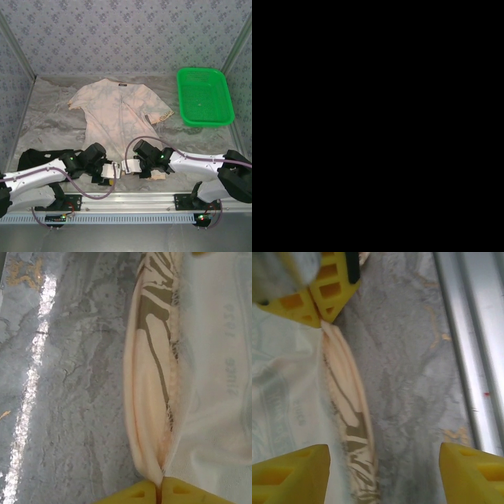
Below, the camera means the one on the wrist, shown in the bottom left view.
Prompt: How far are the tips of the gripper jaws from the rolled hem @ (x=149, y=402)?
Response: 1.3 inches

